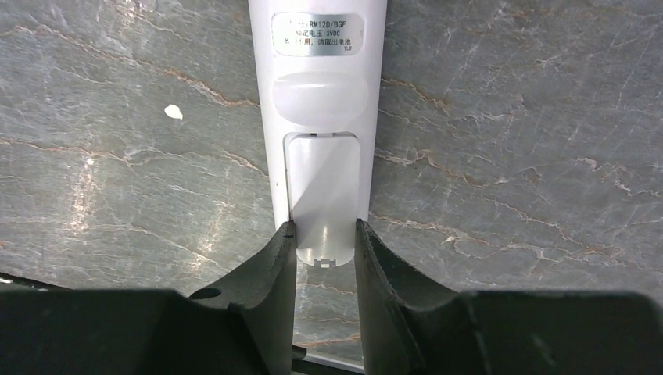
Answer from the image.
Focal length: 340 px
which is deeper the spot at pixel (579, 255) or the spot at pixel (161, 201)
spot at pixel (579, 255)
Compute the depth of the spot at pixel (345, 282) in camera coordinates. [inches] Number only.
8.5
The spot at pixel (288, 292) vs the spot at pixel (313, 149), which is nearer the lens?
spot at pixel (288, 292)
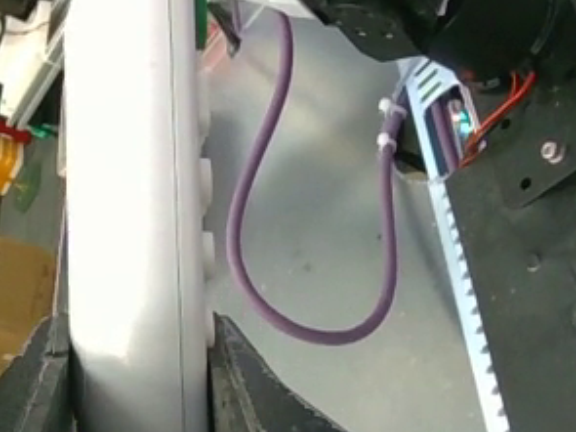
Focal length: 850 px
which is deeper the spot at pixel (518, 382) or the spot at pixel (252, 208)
spot at pixel (252, 208)
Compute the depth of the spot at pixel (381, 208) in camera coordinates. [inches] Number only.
20.2
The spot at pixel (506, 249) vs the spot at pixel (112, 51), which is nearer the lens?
spot at pixel (112, 51)
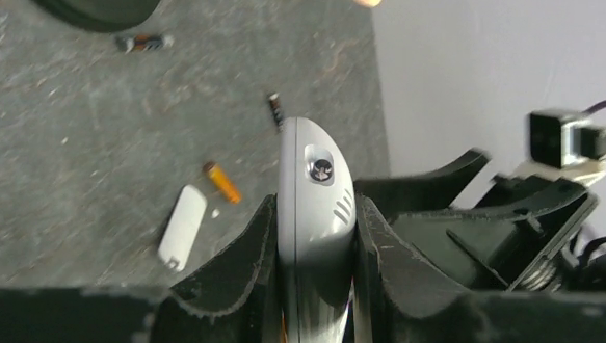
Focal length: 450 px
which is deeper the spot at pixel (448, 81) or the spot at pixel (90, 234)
spot at pixel (448, 81)
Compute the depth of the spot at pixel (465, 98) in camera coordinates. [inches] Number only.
29.8
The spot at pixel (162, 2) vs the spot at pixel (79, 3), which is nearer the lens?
spot at pixel (79, 3)
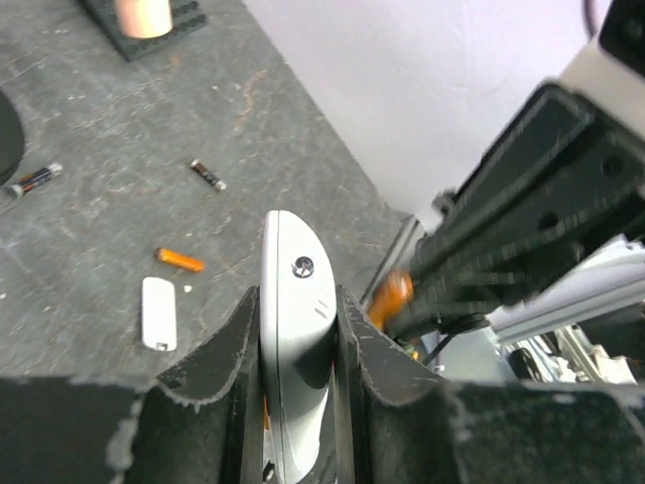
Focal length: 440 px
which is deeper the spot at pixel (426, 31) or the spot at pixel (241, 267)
spot at pixel (426, 31)
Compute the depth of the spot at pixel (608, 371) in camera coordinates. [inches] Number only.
51.5
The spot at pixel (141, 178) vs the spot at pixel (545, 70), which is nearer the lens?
spot at pixel (141, 178)
